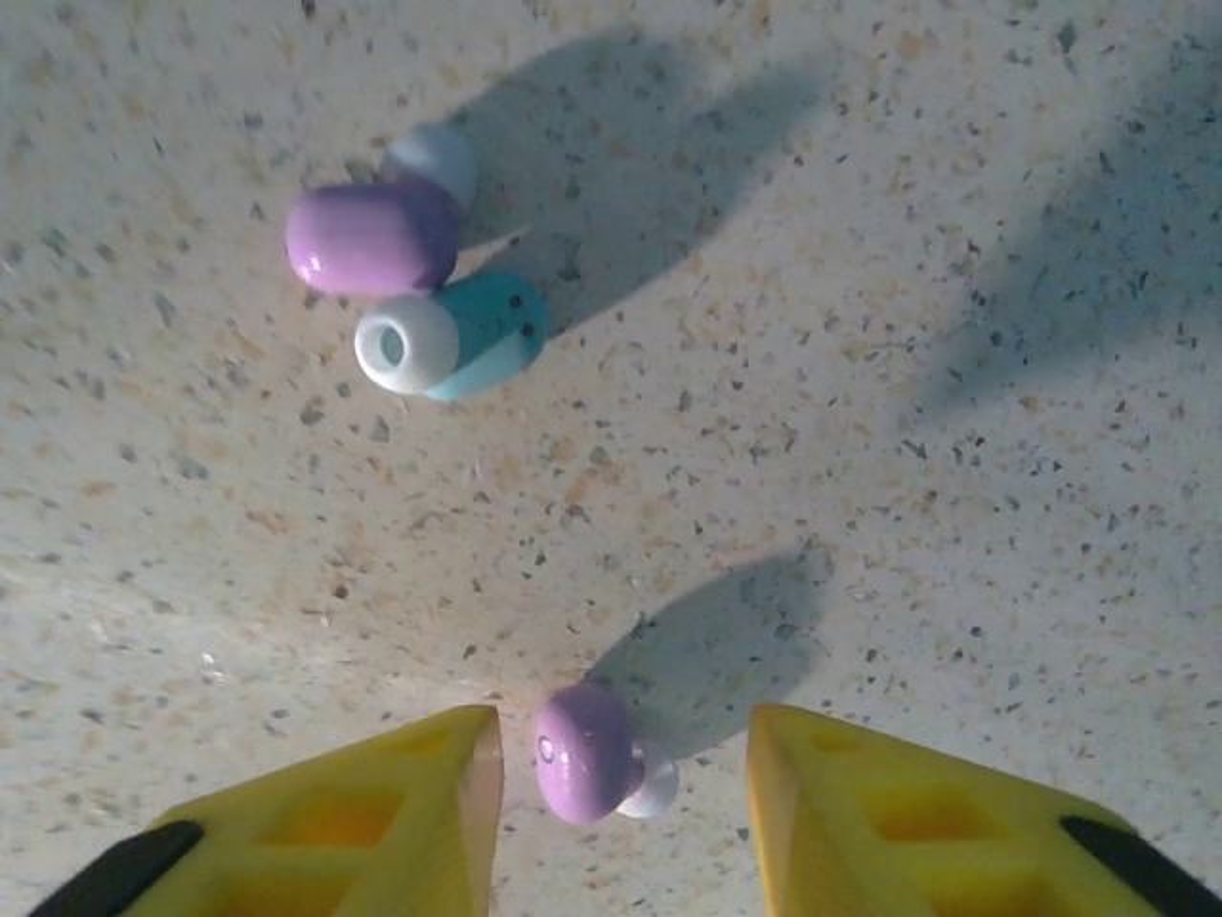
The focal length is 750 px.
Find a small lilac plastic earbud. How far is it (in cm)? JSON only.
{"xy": [596, 772], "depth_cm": 11.1}
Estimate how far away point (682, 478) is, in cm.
12.0
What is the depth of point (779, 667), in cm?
13.1
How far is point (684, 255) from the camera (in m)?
0.11
